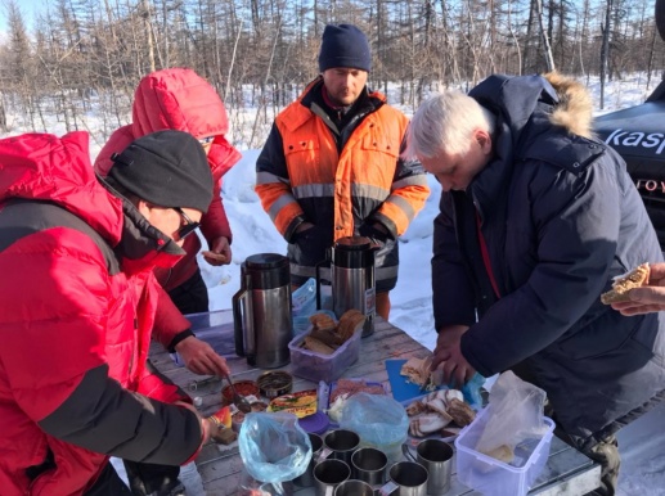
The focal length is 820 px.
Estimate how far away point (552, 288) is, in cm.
183.6
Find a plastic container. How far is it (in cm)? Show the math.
Location: (323, 361)
Opposite edges: (291, 364), (359, 354)
Size in the image = √((359 - 291)² + (364 - 354)²) = 69 px
True size ≈ 17.2 cm
Distance = focal length · true size / size in the image = 820 · 17.2 / 69 = 204.4 cm
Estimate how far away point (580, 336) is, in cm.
196.2
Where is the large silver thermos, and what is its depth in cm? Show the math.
Location: (264, 311)
Opposite edges: (263, 368), (265, 253)
Size in the image = √((265 - 263)² + (368 - 253)²) = 115 px
True size ≈ 29.1 cm
Distance = focal length · true size / size in the image = 820 · 29.1 / 115 = 207.5 cm
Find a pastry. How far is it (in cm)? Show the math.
Location: (627, 284)
Opposite edges: (603, 302), (647, 267)
Size in the image = √((647 - 603)² + (302 - 267)²) = 56 px
True size ≈ 12.3 cm
Distance = focal length · true size / size in the image = 820 · 12.3 / 56 = 180.1 cm
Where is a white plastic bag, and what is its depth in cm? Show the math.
Location: (512, 416)
Opposite edges: (495, 458), (526, 382)
Size in the image = √((526 - 495)² + (458 - 382)²) = 82 px
True size ≈ 17.1 cm
Distance = focal length · true size / size in the image = 820 · 17.1 / 82 = 171.0 cm
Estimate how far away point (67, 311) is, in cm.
142.0
